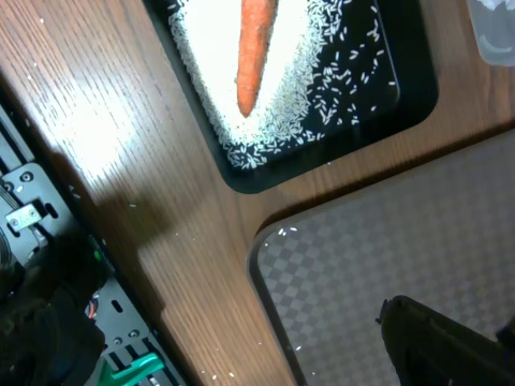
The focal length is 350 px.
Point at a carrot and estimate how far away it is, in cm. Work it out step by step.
Position in the image: (251, 47)
Edges: (238, 57), (265, 58)
Apparent size = sqrt((265 - 238)^2 + (58 - 57)^2) = 27 px
True size: about 2.2 cm
Distance = focal length * true size / apparent size = 350 * 2.2 / 27 = 28.5 cm
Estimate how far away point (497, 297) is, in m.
0.39
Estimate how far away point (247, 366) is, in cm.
40.1
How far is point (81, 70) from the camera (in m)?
0.30
